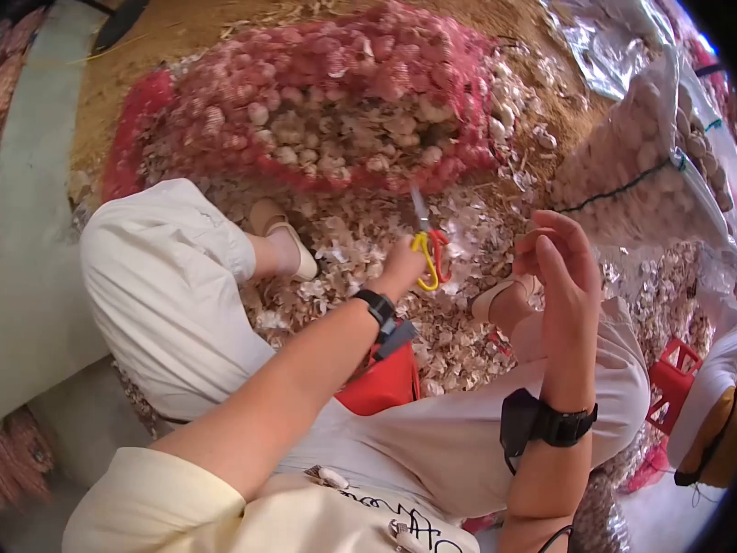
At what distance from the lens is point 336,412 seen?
36.4cm

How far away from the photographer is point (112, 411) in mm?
784

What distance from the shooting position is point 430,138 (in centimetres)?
54.5

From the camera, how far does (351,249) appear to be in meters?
0.634

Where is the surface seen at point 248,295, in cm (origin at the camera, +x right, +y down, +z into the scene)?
(-29.6, 4.6, 65.5)

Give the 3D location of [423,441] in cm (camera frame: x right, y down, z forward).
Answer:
(6.7, 18.8, 28.3)

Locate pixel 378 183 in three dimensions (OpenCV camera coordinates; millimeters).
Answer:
(24, -211, 624)

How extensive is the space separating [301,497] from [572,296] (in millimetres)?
255

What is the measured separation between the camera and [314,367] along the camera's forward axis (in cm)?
28.8

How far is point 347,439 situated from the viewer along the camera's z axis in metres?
0.305

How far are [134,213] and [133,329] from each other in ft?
0.470

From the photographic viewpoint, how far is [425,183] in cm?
57.3

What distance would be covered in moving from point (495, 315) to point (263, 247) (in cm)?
51.3

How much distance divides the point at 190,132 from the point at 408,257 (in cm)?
51.9

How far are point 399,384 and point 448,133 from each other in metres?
0.498

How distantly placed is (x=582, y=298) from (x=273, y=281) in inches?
24.25

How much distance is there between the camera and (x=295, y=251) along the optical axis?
57.9 cm

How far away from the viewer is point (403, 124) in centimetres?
48.6
